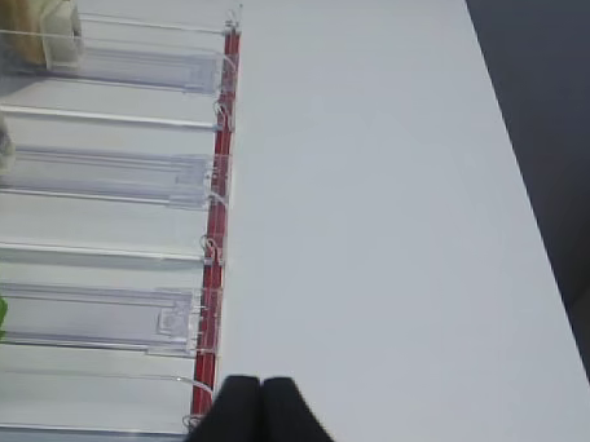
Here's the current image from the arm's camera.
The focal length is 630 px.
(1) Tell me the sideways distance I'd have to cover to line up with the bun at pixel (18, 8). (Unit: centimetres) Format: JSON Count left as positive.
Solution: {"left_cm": 14.8}
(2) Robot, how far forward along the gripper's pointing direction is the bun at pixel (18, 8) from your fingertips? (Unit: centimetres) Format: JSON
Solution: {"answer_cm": 31.6}
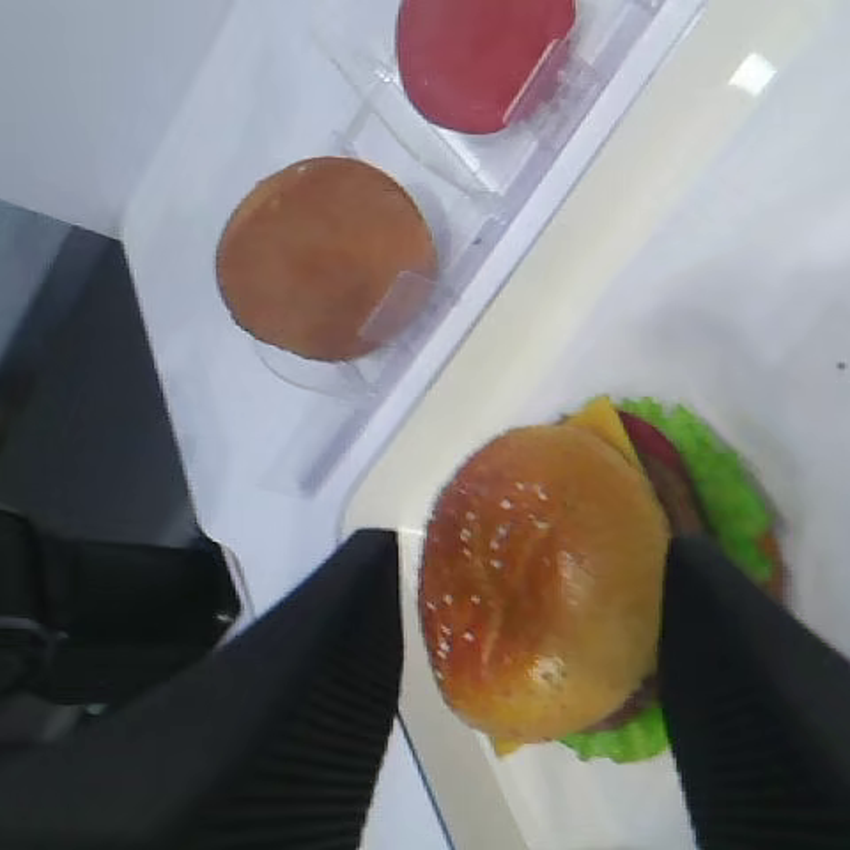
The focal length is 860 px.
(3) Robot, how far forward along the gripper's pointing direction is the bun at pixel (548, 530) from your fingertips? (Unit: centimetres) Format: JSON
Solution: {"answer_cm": 10.0}
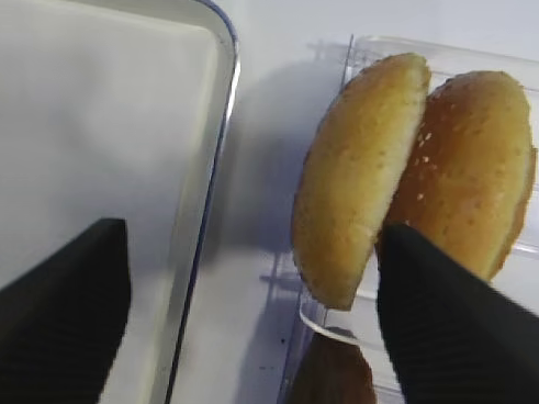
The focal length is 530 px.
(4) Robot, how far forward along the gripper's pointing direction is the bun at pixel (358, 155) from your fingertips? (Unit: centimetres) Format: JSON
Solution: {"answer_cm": 4.1}
